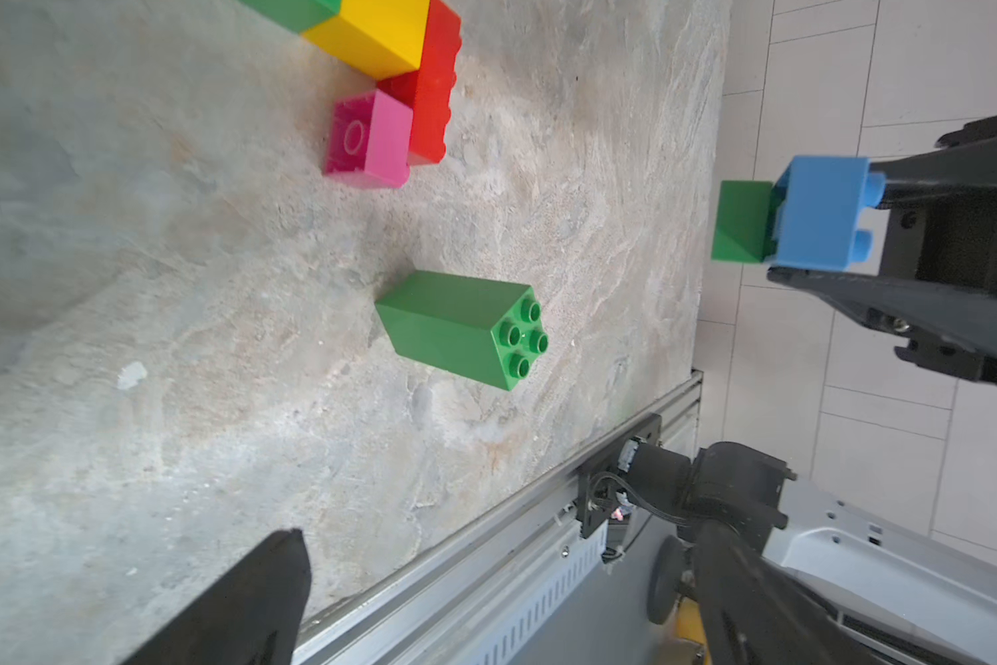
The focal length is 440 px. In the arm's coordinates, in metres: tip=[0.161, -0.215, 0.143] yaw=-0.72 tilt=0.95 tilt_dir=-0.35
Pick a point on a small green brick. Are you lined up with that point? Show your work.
Small green brick: at (738, 221)
Spot straight below the gripper: (237, 397)
Offset right in the picture: about 0.142 m
Offset up in the picture: about 0.062 m
Picture right, in the arm's axes = (cos(yaw), sin(yaw)) = (cos(-0.72), sin(-0.72)) = (0.752, -0.659)
Picture up, in the arm's axes = (-sin(yaw), cos(yaw)) = (0.659, 0.752)
Move = offset right * picture right + offset up * picture up = 0.142 * (0.752, -0.659) + 0.062 * (0.659, 0.752) = (0.148, -0.047) m
Goal = tip + move = (0.161, -0.215) + (0.148, -0.047) = (0.309, -0.262) m
Length of the move = sqrt(0.148^2 + (-0.047)^2) = 0.155 m
Lined up (within 0.02 m)? 0.155 >= 0.02, so no
